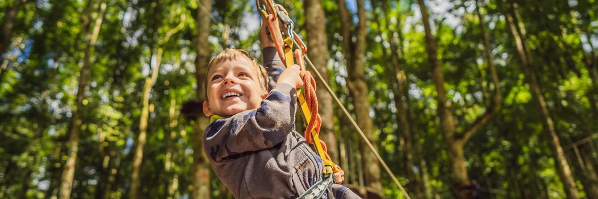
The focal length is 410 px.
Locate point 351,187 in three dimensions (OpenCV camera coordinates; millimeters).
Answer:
(460, 772, 3617)

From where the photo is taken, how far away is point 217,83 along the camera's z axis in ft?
4.69

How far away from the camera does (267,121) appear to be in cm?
124

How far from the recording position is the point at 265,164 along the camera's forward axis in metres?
1.27

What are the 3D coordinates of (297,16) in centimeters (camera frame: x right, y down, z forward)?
(-5, -237, 1182)

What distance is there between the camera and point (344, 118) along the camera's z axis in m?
9.13

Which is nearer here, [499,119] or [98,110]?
[98,110]

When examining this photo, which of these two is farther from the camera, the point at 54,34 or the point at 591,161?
the point at 54,34

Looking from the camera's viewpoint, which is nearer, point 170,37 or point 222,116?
point 222,116

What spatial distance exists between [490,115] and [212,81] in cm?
544

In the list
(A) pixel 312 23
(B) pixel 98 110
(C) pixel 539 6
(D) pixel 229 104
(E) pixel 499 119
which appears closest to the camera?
(D) pixel 229 104

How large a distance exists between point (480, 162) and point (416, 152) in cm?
332

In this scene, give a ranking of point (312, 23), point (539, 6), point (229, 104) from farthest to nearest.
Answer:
point (539, 6), point (312, 23), point (229, 104)

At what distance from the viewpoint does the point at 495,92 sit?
605cm

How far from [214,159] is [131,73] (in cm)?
1303

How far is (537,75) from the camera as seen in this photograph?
8617 millimetres

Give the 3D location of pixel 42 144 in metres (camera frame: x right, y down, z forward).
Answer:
(-5.62, 0.99, 9.04)

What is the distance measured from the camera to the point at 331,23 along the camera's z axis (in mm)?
11328

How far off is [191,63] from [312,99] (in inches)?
486

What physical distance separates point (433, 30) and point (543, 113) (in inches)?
231

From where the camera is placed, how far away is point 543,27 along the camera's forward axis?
8867mm

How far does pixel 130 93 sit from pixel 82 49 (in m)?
1.83

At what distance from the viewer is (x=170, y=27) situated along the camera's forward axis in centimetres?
1183
